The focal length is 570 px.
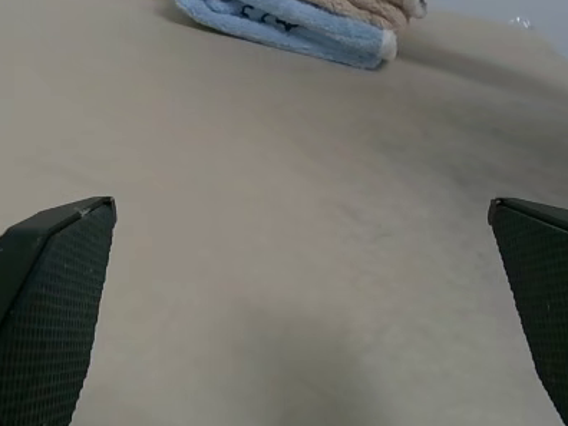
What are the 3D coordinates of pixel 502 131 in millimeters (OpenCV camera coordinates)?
(119, -45, 316)

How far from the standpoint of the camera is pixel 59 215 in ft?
0.28

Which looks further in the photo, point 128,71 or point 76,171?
point 128,71

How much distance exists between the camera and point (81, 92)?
0.769ft

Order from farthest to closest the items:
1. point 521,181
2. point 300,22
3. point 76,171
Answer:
1. point 300,22
2. point 521,181
3. point 76,171

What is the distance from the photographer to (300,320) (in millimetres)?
151

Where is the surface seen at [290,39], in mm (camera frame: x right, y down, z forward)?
(4, -112, 358)

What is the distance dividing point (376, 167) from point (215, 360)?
12.9cm

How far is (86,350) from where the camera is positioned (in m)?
0.09

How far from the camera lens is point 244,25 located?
35.7 centimetres

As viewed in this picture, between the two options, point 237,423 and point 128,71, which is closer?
point 237,423

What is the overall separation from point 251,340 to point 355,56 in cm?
26.0

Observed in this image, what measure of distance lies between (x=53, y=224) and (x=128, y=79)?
0.20 meters

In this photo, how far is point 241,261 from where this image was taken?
0.542ft

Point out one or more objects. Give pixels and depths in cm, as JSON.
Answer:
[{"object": "folded blue towel", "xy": [273, 12], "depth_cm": 35.0}]

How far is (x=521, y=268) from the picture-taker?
0.10m

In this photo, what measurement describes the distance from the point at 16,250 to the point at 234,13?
12.52 inches

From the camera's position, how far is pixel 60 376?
7.7cm
